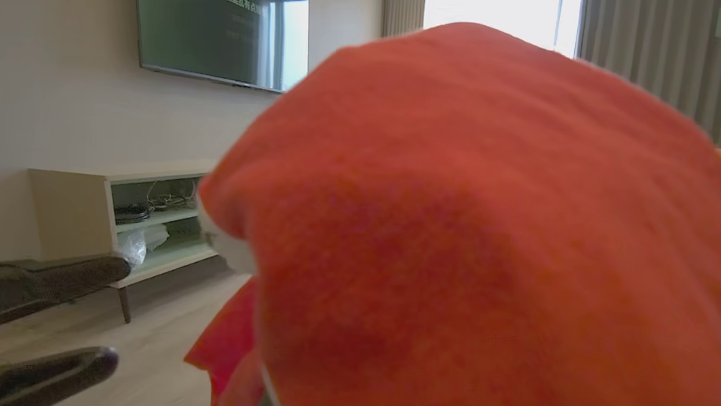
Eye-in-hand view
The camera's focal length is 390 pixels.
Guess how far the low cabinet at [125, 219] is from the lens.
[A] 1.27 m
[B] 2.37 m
A
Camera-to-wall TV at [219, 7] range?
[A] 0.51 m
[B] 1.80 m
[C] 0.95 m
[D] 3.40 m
B
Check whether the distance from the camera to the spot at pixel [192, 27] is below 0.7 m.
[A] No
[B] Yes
A
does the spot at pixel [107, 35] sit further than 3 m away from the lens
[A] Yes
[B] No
B
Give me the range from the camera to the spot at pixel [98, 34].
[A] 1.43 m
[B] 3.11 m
A
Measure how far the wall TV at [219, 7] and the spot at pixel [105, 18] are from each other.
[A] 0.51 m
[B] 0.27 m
A
